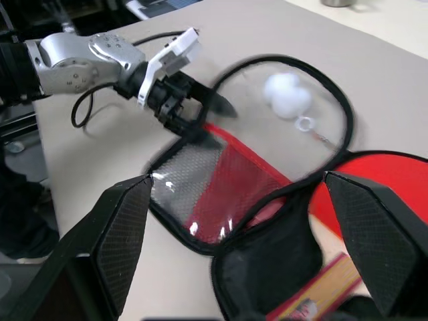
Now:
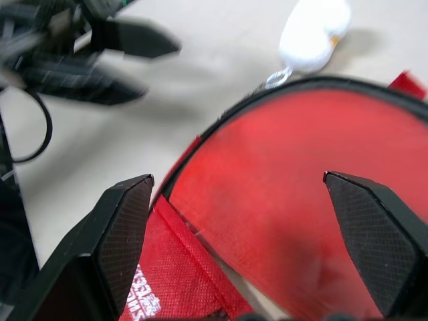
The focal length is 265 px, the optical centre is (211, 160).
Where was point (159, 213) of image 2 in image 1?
hidden
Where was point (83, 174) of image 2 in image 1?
[91, 152]
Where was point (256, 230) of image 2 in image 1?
[197, 218]
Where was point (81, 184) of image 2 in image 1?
[88, 158]
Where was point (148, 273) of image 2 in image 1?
hidden
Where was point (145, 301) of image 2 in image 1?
hidden
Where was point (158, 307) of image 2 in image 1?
hidden
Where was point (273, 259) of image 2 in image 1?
[201, 236]
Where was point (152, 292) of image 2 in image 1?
hidden
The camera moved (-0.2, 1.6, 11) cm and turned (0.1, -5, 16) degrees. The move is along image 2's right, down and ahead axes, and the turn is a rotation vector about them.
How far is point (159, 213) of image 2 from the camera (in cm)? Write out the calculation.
Same point in image 1: hidden, so can't triangulate
Depth by eye ~ 18.3 cm
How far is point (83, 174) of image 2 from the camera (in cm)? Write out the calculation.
Same point in image 1: (91, 152)
Lens distortion: small
With the camera's turn undone = (91, 152) rotated by (-0.1, 5, -16) degrees = (120, 182)
Parallax in x = 120 - 83 = 37 px
Pixels from centre = 120 - 211 = -91 px
Depth = (focal length * move right - pixels from centre * move ahead) / parallax = (265 * (-0.2) - (-91) * 11) / 37 = (-53 - (-1001)) / 37 = 948 / 37 = 25.6 cm
